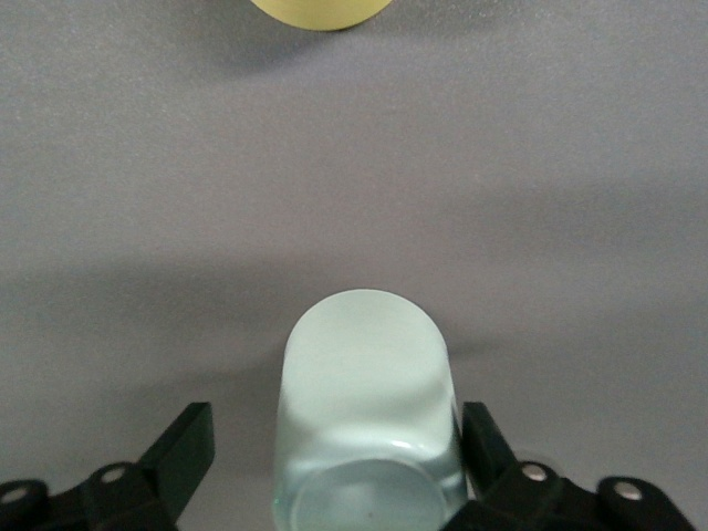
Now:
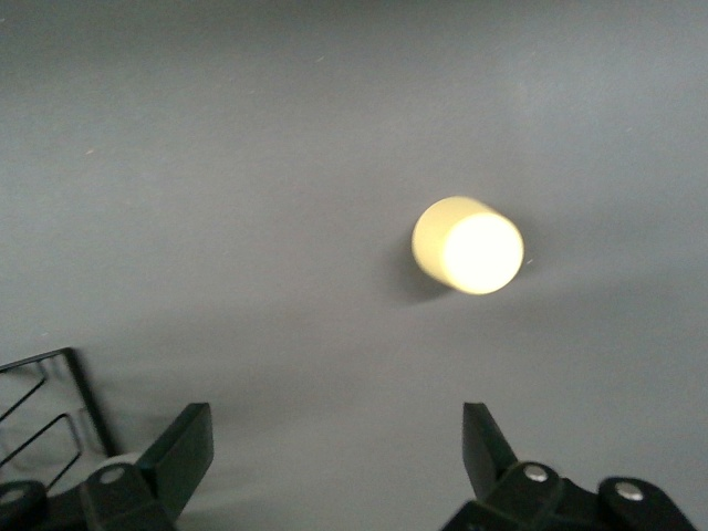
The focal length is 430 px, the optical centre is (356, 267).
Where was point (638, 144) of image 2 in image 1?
out of view
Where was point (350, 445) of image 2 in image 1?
[103, 388]
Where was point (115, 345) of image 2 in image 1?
out of view
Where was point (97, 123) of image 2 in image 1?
out of view
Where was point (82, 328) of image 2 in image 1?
out of view
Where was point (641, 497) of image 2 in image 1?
on the gripper
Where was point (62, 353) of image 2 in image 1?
out of view
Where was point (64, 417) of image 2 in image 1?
out of view
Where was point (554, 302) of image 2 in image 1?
[564, 98]
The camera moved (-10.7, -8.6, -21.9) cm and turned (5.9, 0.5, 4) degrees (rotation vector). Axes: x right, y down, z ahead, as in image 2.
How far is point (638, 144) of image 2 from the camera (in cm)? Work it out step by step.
In image 1: out of view, so can't triangulate
Depth by eye ≈ 36.6 cm
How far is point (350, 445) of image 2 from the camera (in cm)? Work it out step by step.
In image 1: (103, 388)
Lens distortion: small
With the camera's turn undone = (103, 388) rotated by (-5.9, -0.5, -4) degrees = (99, 457)
Parallax in x = 99 - 350 = -251 px
Pixels from centre = 99 - 356 = -257 px
Depth = (focal length · move right - pixels from centre · move ahead) / parallax = (430 · (-10.7) - (-257) · (-21.9)) / (-251) = (-4601 - 5628.3) / (-251) = -10229.3 / (-251) = 40.8 cm
